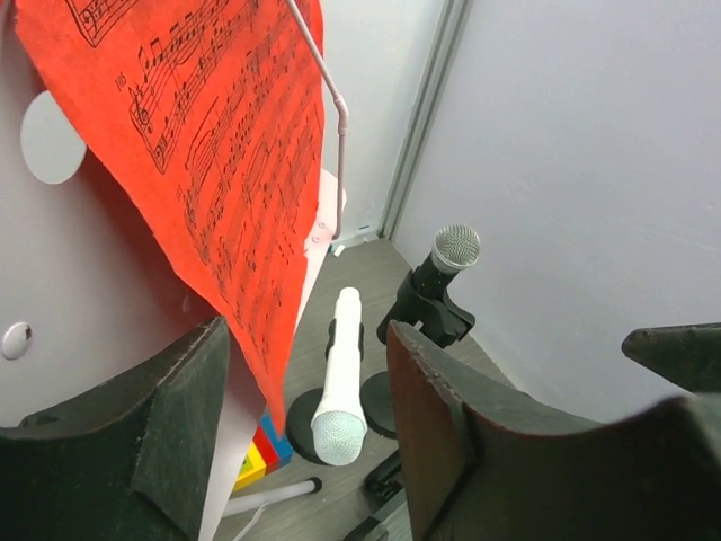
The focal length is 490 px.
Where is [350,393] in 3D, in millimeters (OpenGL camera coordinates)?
(-10, -116, -457)

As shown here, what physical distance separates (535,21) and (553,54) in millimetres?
54

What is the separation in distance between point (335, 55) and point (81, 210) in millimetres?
668

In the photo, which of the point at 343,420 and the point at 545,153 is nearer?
the point at 343,420

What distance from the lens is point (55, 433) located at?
5.9 centimetres

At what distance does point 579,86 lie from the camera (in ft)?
2.149

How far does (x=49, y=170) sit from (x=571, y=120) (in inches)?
27.46

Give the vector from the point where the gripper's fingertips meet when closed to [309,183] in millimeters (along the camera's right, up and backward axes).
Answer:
(-12, 68, -124)

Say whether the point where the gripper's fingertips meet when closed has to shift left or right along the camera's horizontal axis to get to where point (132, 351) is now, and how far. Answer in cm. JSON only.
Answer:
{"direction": "left", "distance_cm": 5.4}

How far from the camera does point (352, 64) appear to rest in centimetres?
73.4

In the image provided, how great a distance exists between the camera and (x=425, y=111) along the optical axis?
86.5 cm

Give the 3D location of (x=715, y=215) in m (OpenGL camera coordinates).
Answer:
(0.390, 0.060, -0.573)

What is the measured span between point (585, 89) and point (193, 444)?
2.263ft

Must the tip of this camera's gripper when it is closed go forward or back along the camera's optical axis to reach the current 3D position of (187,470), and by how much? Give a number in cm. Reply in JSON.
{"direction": "back", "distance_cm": 4.6}

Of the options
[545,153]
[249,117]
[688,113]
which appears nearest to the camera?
[249,117]

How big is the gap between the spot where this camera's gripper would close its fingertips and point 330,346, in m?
0.376

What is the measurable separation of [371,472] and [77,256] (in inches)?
24.44

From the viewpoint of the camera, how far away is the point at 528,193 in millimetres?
759

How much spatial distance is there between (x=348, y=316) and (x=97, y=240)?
0.443 m

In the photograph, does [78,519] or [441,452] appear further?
[441,452]

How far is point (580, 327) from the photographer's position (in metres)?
0.748

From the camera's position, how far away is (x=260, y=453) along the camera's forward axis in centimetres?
62.3

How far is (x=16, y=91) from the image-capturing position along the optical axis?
8.7 cm

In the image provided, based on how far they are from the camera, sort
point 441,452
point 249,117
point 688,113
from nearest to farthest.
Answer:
point 441,452
point 249,117
point 688,113

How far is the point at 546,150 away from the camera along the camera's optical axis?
0.716m

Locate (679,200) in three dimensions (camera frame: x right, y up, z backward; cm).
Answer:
(36.8, 8.2, -59.8)
